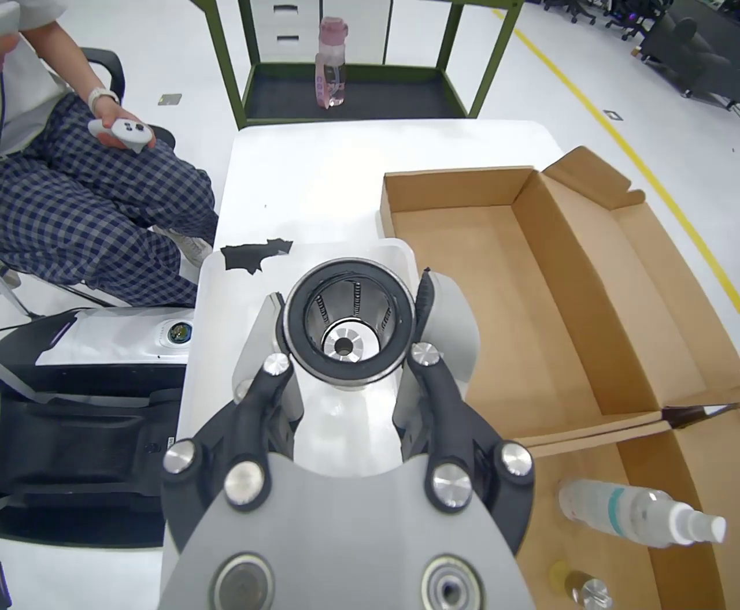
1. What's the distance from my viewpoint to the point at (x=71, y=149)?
49.7 centimeters
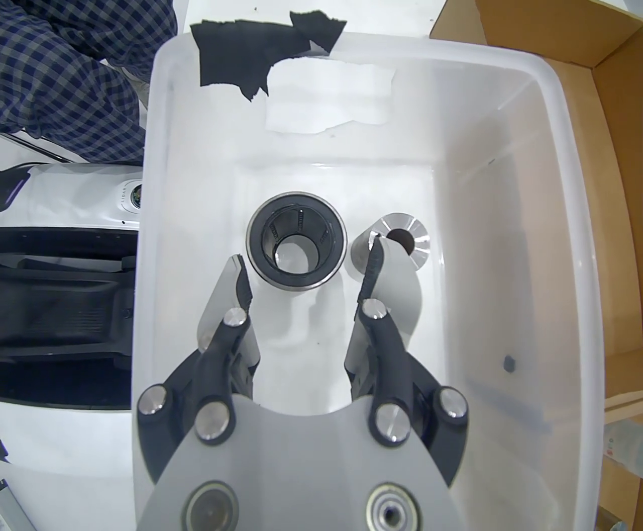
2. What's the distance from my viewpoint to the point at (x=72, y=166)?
43.8 centimeters
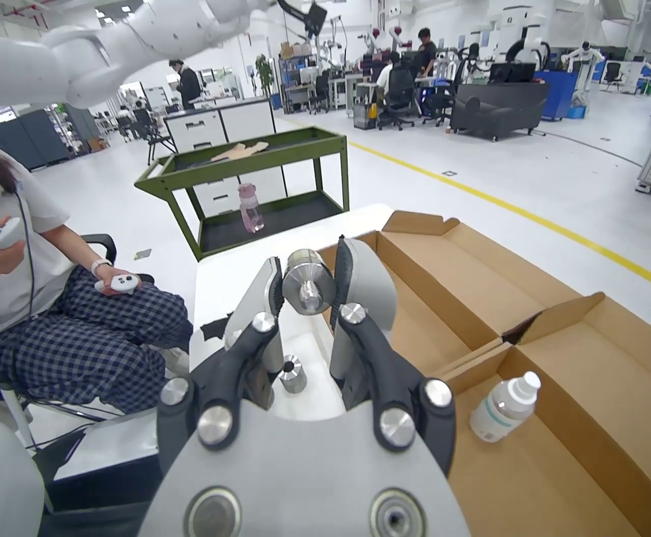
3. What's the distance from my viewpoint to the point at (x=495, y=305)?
36.5 centimeters
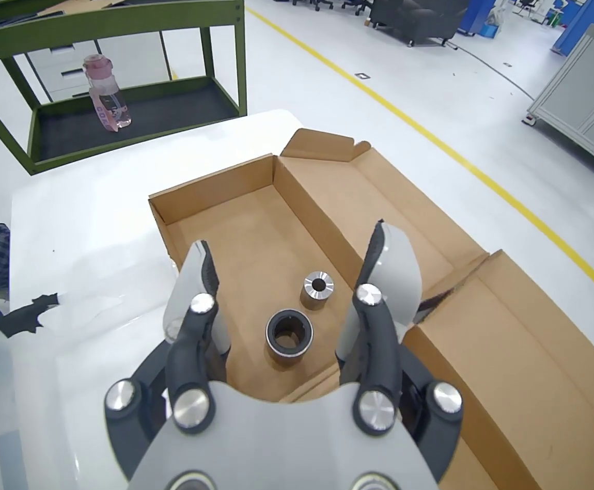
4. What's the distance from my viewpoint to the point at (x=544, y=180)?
157.7 centimeters
